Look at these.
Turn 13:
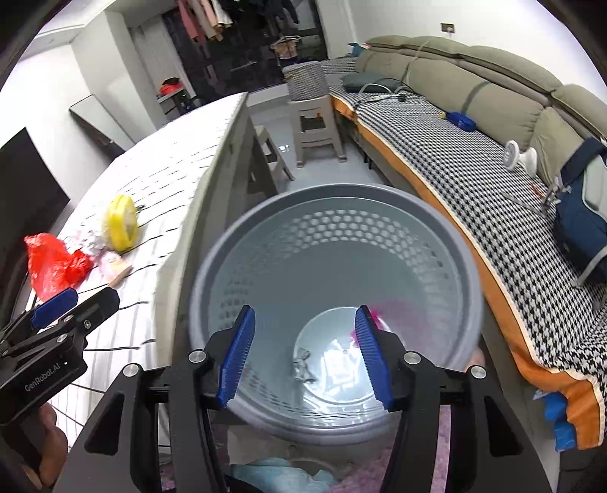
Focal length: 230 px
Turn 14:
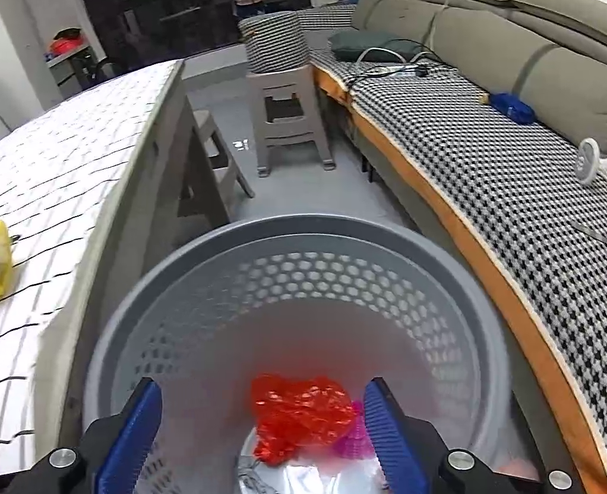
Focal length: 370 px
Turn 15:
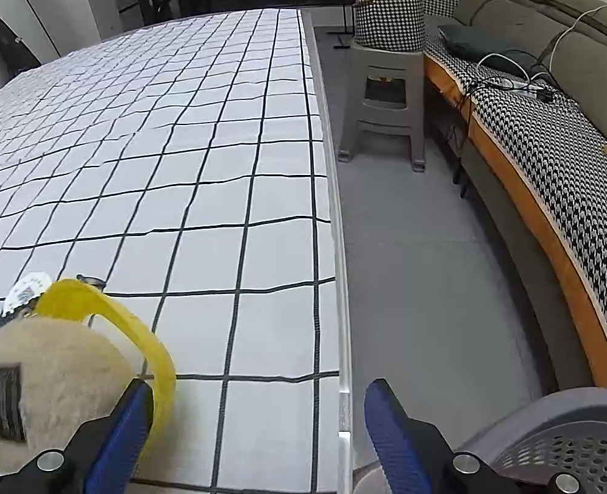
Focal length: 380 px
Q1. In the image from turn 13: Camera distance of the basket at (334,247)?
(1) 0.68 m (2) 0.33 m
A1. (2) 0.33 m

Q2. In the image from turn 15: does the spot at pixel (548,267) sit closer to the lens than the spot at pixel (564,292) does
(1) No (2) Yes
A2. (1) No

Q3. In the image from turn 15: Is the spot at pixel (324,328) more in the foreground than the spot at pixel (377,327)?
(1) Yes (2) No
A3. (1) Yes

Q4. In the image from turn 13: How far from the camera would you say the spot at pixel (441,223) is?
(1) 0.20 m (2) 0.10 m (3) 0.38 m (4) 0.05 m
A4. (1) 0.20 m

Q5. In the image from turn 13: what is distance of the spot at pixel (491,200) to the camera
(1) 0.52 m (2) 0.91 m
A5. (1) 0.52 m

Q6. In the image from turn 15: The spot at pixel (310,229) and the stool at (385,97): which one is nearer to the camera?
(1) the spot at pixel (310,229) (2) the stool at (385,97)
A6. (1) the spot at pixel (310,229)

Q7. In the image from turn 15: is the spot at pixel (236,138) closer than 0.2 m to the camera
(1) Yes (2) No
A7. (2) No

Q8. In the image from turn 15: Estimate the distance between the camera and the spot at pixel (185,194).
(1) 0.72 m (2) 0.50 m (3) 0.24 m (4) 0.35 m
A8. (3) 0.24 m

